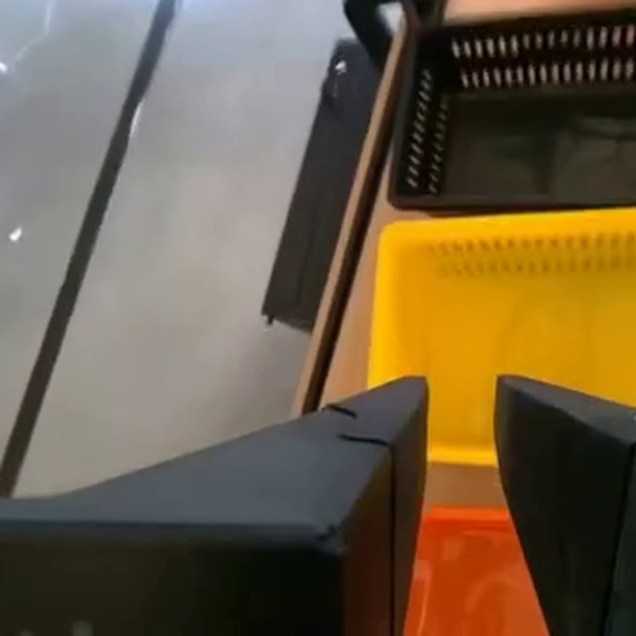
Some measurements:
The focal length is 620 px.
Tell me how to nudge the arm so it's aiming right at the orange basket near x=471, y=585.
Options: left 0.9 inches, up 7.7 inches | left 0.9 inches, down 7.7 inches | right 0.9 inches, up 7.7 inches | right 0.9 inches, down 7.7 inches
Answer: right 0.9 inches, down 7.7 inches
What does the arm have to do, in the gripper's frame, to bring its fingertips to the black basket near x=556, y=99?
Options: right 3.2 inches, up 1.6 inches, forward 12.2 inches | left 3.2 inches, up 1.6 inches, forward 12.2 inches | left 3.2 inches, down 1.6 inches, forward 12.2 inches | right 3.2 inches, down 1.6 inches, forward 12.2 inches
Answer: right 3.2 inches, up 1.6 inches, forward 12.2 inches
Does the yellow basket near x=564, y=299 appear on the left or right relative to the tool tip?
Options: right | left
Answer: right
What's the camera depth reading for the yellow basket near x=564, y=299?
Options: 13.3 inches | 8.0 inches
Answer: 13.3 inches
Tool tip moves 4.9 inches along its heading. Still short of the orange basket near x=471, y=585 afterwards?
Options: No | Yes
Answer: Yes
